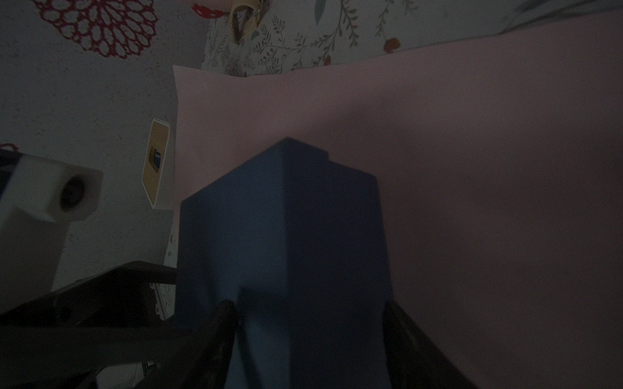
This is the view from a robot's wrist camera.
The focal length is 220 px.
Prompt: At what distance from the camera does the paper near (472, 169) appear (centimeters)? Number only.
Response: 10.2

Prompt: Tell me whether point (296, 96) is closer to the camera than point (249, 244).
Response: no

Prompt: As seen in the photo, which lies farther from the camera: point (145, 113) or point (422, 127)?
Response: point (145, 113)

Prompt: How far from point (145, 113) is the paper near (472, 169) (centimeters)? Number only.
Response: 57.5

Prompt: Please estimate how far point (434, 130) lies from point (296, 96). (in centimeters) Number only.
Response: 13.0

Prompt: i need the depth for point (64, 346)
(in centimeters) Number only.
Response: 8.4

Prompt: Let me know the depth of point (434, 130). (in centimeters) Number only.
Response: 11.5

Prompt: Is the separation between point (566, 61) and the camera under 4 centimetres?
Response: no

